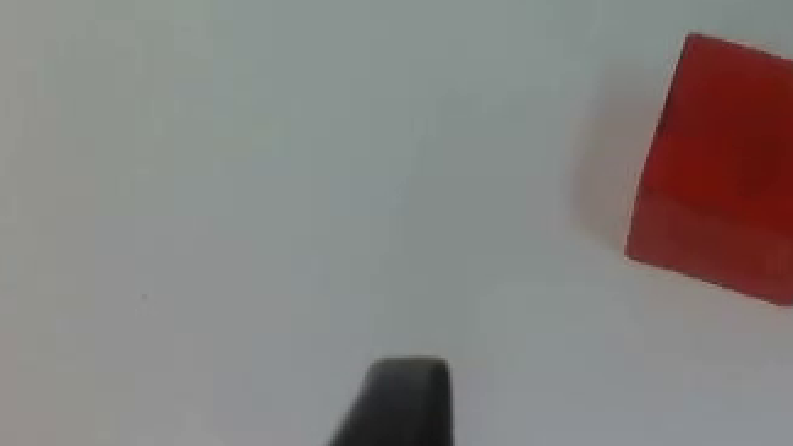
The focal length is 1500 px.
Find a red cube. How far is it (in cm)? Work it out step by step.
Pixel: (750, 153)
Opposite edges: (712, 281), (779, 60)
Span in pixels = sqrt((779 - 712)^2 + (281 - 60)^2) = 231 px
True span: about 6.4 cm
Depth = focal length * true span / span in pixels = 1500 * 6.4 / 231 = 41.6 cm
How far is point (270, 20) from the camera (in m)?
0.464
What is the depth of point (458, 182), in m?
0.436
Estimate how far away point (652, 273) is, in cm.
42.2
